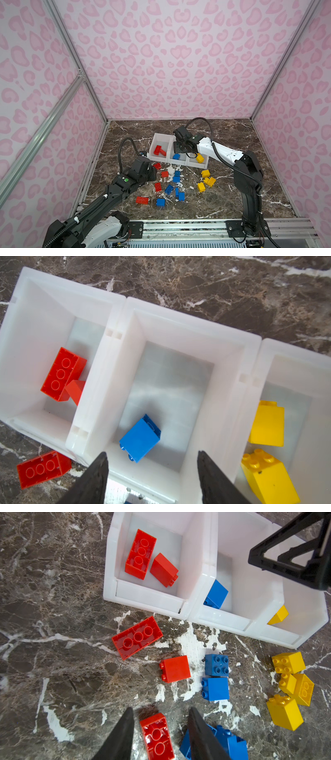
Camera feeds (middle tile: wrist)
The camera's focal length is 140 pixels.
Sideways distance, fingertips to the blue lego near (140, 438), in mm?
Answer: 12mm to the left
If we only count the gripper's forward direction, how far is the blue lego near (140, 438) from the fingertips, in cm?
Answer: 5.4cm
